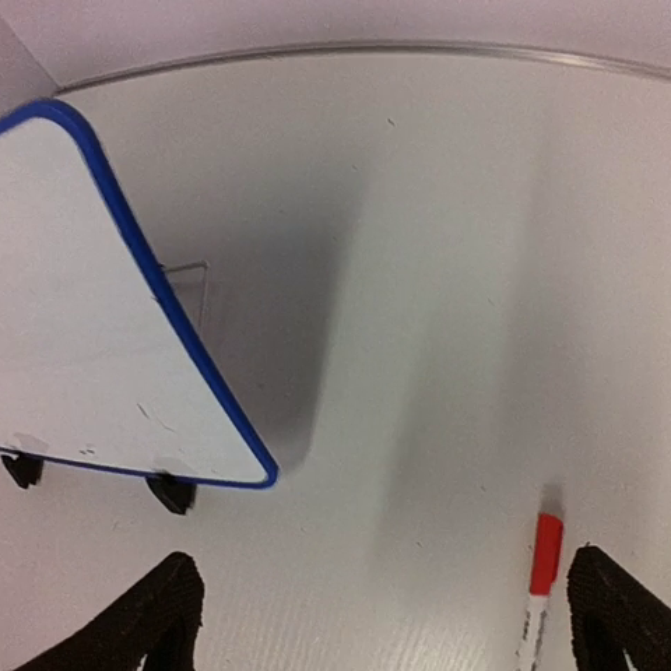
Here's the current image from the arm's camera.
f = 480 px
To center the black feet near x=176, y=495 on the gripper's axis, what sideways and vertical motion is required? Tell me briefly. You'd move 126 mm left and 111 mm down.
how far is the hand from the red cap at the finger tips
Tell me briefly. 158 mm, roughly.
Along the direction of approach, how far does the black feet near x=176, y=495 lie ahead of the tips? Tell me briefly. 129 mm more.
